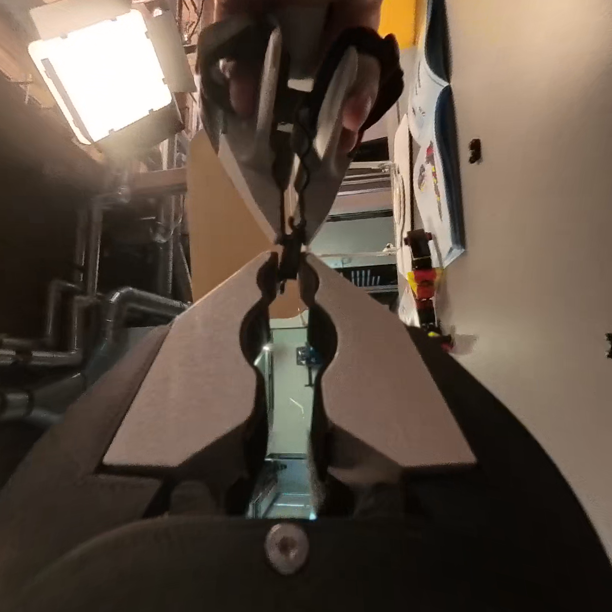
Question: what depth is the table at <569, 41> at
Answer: 5.5 in

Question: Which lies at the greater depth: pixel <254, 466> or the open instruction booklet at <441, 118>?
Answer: the open instruction booklet at <441, 118>

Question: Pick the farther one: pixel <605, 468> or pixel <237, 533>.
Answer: pixel <605, 468>

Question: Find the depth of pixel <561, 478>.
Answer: 2.6 in

